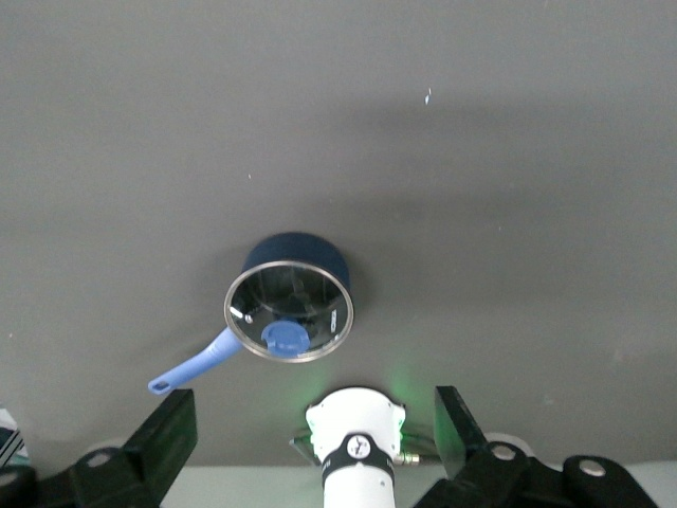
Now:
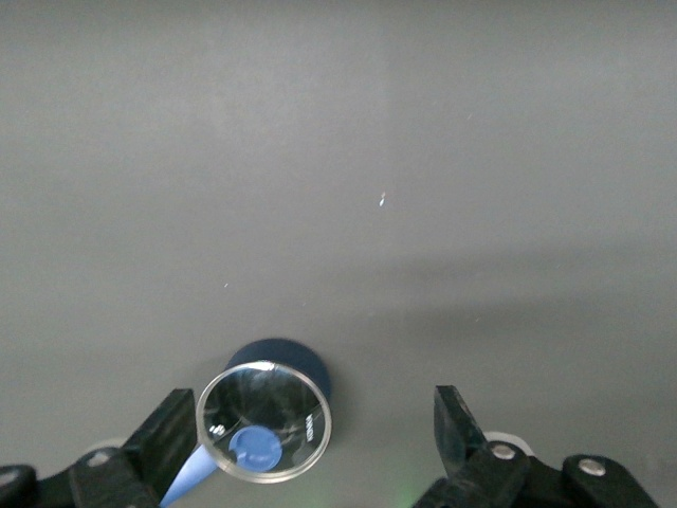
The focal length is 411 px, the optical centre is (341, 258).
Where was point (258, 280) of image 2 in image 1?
[284, 173]
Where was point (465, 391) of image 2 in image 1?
[475, 289]
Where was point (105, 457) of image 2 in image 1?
on the gripper
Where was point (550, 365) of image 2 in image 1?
[558, 272]
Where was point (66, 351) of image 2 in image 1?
[79, 233]
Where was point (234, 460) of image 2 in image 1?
[264, 346]
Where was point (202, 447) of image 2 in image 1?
[228, 330]
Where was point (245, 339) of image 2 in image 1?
[267, 231]
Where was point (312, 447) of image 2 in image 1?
[333, 335]
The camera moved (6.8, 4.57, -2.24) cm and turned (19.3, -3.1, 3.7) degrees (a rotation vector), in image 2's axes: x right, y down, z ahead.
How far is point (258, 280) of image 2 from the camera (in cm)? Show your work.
In image 1: (284, 173)
Lens distortion: small
Without the rotation = (284, 173) rotated by (-19.3, 3.1, -3.7) degrees = (306, 316)
Parallax in x = 306 − 258 = 48 px
Pixels from centre = 306 − 341 = -35 px
Depth = (focal length × move right − pixels from centre × move ahead) ÷ parallax = (411 × 6.8 − (-35) × (-2.24)) ÷ 48 = (2794.8 − 78.4) ÷ 48 = 2716.4 ÷ 48 = 56.6 cm
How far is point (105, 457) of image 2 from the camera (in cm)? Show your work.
In image 1: it moves with the camera, so can't triangulate
Depth by eye ≈ 10.5 cm
